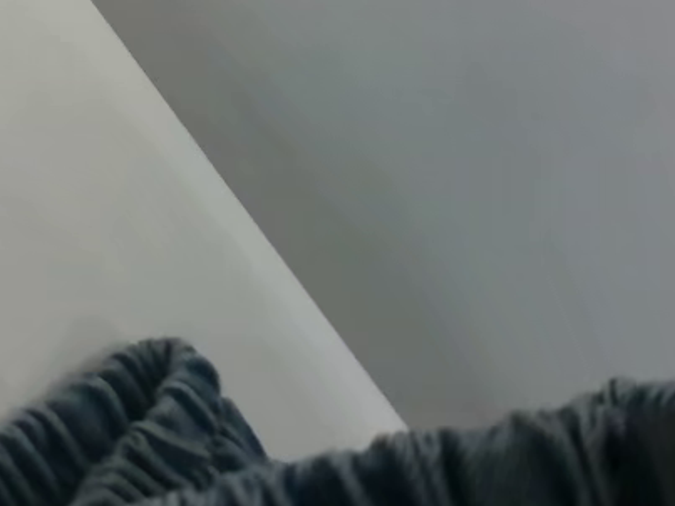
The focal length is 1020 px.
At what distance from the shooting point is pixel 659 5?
33.0cm

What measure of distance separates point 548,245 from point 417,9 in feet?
0.34

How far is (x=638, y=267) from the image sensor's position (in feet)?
1.25

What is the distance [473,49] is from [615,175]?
0.07 m

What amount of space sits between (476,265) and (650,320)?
0.07 metres

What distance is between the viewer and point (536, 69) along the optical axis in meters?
0.35

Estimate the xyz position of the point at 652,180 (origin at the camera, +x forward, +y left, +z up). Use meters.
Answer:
(0.362, -0.110, 0.026)

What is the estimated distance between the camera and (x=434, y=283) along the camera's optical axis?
0.41 meters

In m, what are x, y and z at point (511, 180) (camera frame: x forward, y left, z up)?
(0.377, -0.064, 0.027)

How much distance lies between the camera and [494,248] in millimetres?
394

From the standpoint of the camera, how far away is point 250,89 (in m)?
0.38

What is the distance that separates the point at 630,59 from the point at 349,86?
0.10 meters

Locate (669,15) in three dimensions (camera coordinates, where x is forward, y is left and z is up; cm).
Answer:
(33.1, -10.6, 7.6)

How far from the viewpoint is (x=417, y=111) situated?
14.64 inches

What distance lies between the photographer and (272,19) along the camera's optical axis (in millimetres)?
363

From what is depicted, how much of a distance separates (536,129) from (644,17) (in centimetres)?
5.3

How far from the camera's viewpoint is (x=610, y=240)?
1.244ft
